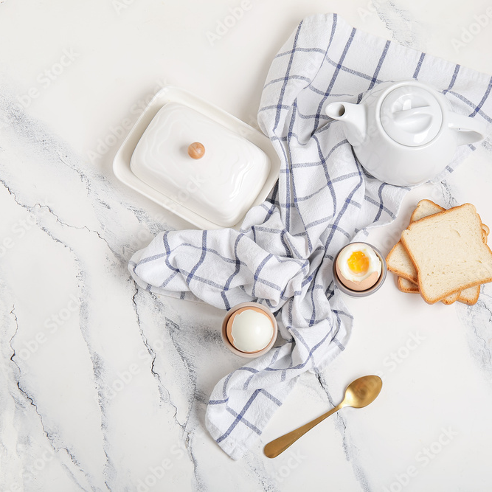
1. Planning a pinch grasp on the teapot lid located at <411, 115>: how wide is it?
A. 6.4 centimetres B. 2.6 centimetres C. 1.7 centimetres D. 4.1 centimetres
A.
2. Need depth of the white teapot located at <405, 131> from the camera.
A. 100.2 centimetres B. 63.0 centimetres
B.
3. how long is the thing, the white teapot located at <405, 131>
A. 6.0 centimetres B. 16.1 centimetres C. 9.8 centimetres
B.
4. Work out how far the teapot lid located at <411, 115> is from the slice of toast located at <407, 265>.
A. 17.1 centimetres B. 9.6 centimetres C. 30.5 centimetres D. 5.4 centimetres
A.
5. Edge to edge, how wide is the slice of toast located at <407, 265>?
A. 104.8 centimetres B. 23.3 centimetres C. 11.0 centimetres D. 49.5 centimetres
C.
